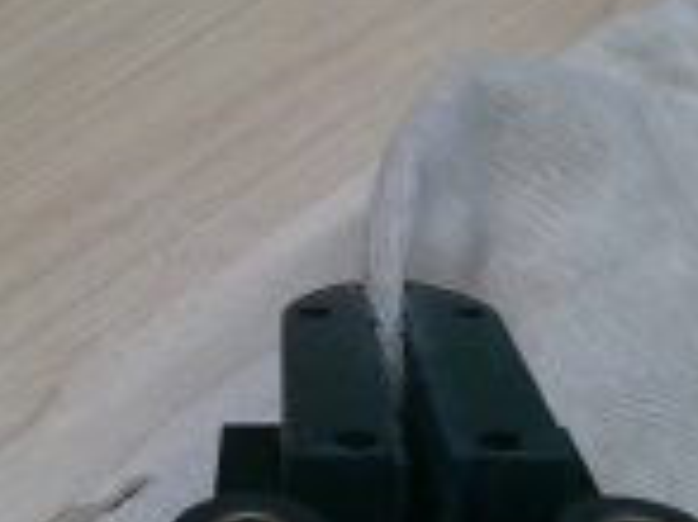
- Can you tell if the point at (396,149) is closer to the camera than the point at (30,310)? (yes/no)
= yes
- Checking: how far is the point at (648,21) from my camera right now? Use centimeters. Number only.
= 19.0
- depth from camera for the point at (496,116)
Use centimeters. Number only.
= 14.5
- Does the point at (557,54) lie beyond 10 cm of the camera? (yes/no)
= yes
